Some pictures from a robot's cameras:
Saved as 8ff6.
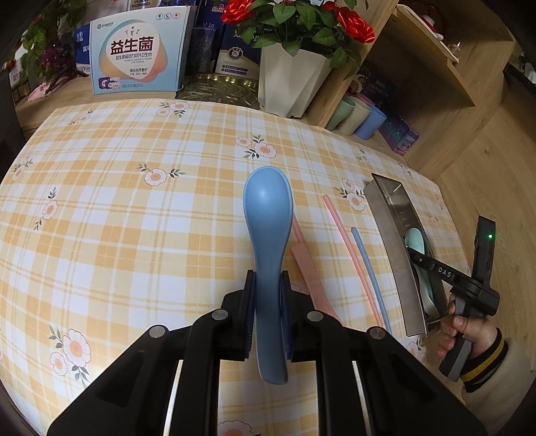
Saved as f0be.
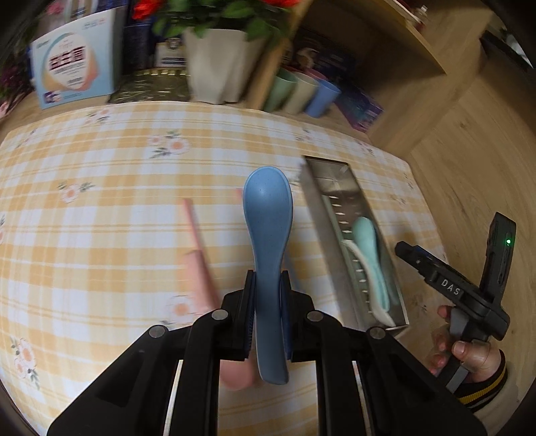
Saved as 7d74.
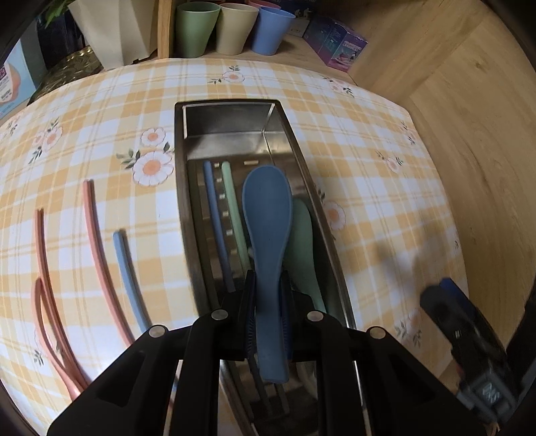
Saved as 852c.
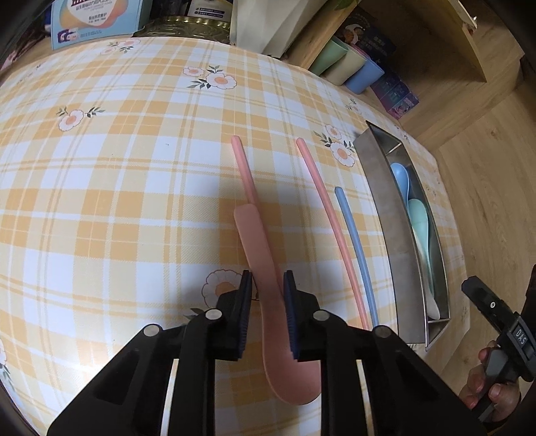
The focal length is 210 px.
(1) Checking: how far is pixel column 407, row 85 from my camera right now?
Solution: Depth: 0.441 meters.
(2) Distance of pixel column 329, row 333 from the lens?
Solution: The depth is 0.066 meters.
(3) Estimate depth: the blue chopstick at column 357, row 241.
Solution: Roughly 0.190 meters.
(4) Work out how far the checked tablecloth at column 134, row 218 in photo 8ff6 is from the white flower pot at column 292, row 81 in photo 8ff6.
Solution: The distance is about 0.384 meters.
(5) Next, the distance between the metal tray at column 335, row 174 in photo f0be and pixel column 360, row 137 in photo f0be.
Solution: Estimated: 0.347 meters.
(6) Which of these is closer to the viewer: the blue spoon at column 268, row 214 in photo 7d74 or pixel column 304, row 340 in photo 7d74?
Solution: Pixel column 304, row 340 in photo 7d74.
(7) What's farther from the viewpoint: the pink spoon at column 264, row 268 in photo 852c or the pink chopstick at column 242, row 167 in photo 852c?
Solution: That would be the pink chopstick.
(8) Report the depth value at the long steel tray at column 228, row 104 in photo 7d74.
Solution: 0.158 meters, roughly.
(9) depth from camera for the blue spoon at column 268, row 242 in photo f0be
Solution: I'd estimate 0.136 meters.
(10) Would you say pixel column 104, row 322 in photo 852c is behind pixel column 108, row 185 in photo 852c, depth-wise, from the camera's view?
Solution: no
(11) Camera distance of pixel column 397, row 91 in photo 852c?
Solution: I'd say 0.445 meters.
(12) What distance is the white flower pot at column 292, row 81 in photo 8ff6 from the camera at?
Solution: I'd estimate 0.351 meters.
